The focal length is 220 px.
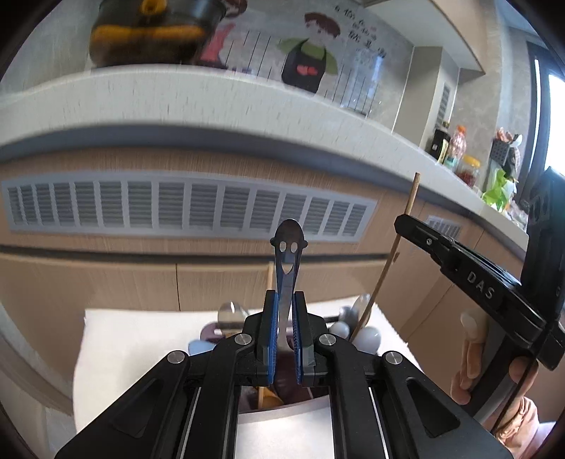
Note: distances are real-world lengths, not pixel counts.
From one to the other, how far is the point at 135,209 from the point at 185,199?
0.061 meters

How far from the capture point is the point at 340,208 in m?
0.299

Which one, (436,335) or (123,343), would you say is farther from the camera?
(436,335)

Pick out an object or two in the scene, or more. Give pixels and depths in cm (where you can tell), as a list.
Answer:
- white table (141, 339): 23.4 cm
- wooden chopstick (270, 282)
- mauve utensil holder (285, 374)
- blue spoon (200, 348)
- smiley-face handle (288, 261)
- white counter (212, 88): 14.6 cm

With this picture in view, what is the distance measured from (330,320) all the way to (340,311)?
17 millimetres

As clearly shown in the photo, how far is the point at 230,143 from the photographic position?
20.2cm

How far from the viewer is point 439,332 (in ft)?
2.052

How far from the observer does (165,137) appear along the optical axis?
17.3 cm

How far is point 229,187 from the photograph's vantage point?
0.228 metres

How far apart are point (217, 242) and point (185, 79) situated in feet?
0.613

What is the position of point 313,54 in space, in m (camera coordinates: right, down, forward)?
(0.113, -0.682, 0.586)

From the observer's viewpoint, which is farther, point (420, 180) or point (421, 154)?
point (420, 180)

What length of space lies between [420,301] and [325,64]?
0.983 metres

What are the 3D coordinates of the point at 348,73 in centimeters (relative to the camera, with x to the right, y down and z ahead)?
(26.5, -66.9, 66.2)

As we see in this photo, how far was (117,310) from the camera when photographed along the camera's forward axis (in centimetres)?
25.3

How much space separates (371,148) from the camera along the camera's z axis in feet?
0.766

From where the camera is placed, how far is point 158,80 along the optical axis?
0.122 metres

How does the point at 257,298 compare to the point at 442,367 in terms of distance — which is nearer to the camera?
the point at 257,298
